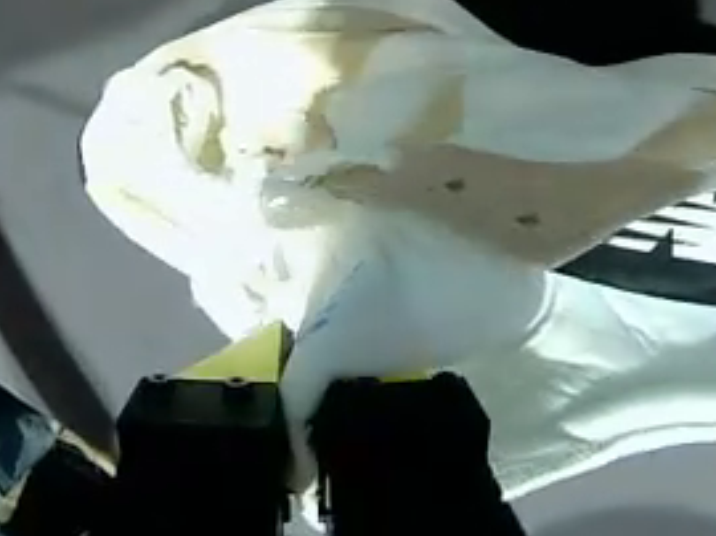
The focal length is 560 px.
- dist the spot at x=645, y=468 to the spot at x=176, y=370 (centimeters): 27.5
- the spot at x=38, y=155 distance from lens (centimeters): 28.4
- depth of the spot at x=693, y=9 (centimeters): 14.6
